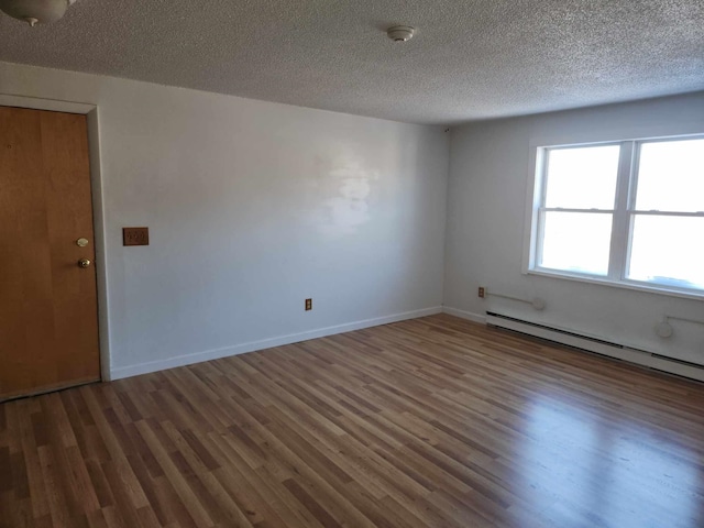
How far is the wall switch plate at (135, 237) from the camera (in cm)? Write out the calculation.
Opposite edges: (122, 236), (149, 236)
Physical span ≈ 21.1 cm
Span in pixels = 149 − 122 = 27 px
Focal length ≈ 450 px
Distance = focal length × physical span / span in pixels = 450 × 21.1 / 27 = 351.7 cm
